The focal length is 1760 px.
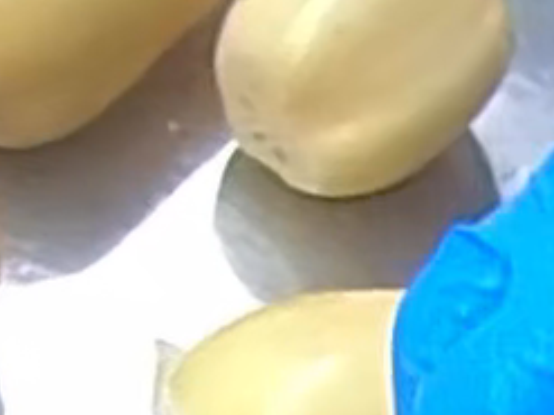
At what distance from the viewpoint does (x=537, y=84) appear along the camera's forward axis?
21.51 inches

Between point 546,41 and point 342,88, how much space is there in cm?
11.0

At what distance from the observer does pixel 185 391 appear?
416mm

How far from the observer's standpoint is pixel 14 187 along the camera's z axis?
1.634 ft

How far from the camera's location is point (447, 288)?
239mm

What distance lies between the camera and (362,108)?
18.89 inches

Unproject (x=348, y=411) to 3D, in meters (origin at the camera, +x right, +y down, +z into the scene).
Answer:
(0.016, 0.046, 0.399)

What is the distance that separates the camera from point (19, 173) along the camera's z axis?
1.635 ft

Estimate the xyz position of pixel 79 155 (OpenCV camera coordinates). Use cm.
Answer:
(-5.7, -1.5, 50.7)

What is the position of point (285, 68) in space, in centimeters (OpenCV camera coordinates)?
(0.2, -3.8, 47.6)

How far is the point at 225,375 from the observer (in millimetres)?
411

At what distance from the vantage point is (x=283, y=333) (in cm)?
41.3

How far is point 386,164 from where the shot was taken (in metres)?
0.491
